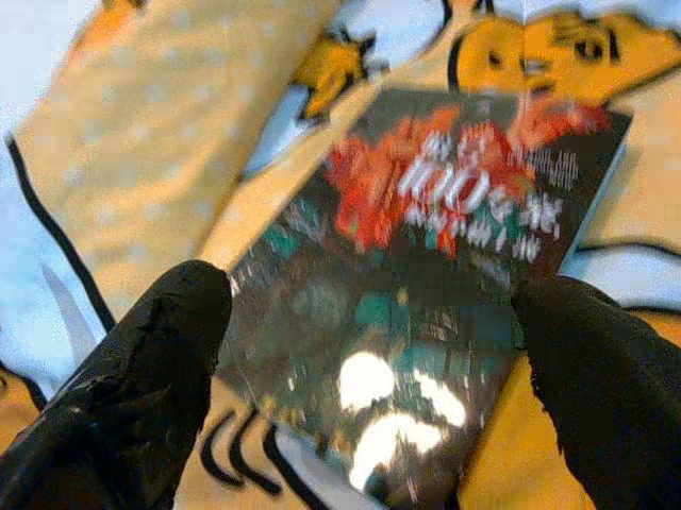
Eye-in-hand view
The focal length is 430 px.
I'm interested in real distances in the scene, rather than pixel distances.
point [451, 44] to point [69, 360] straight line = 304 mm
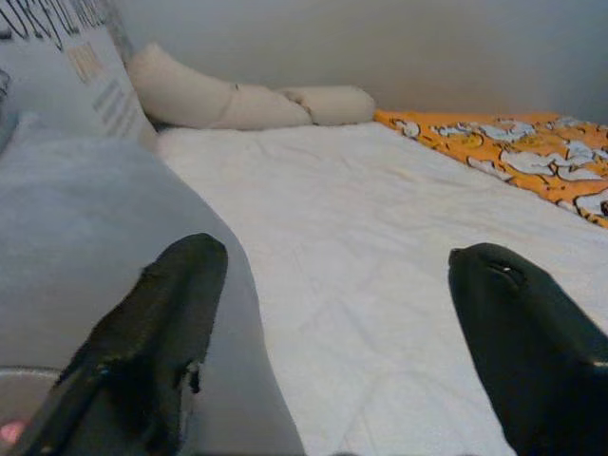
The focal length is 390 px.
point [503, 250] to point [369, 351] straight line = 311 mm
